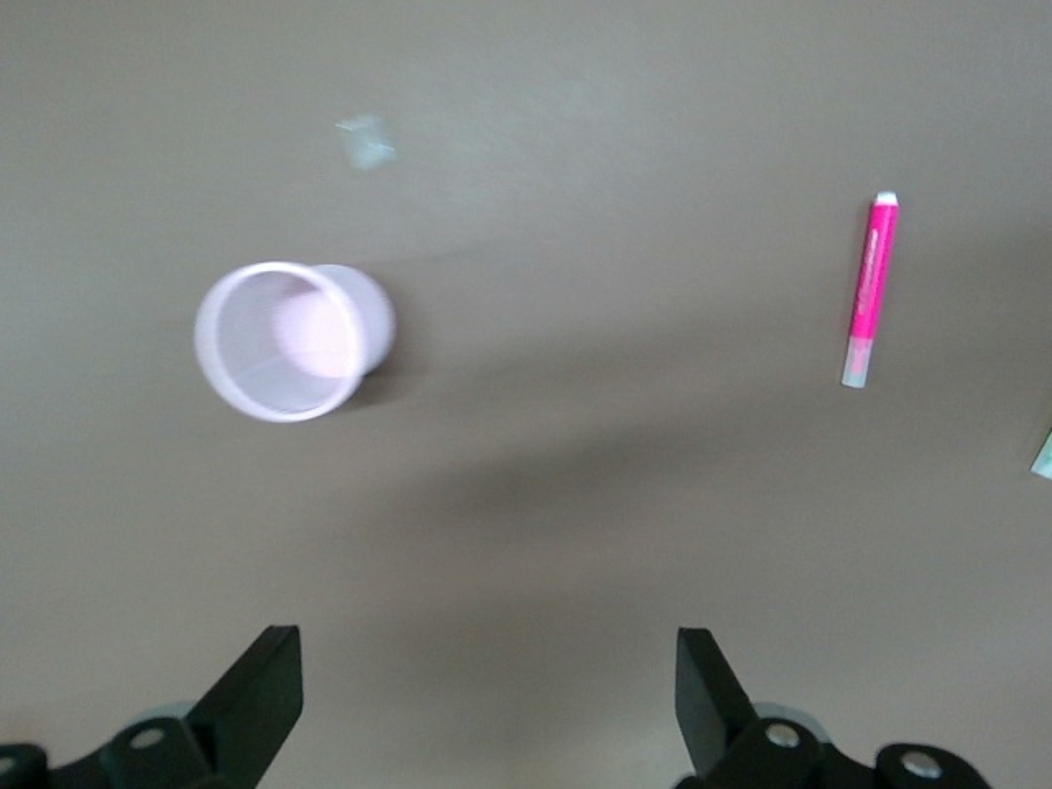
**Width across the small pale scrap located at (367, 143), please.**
2.6 cm

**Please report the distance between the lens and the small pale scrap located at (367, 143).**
40.5 cm

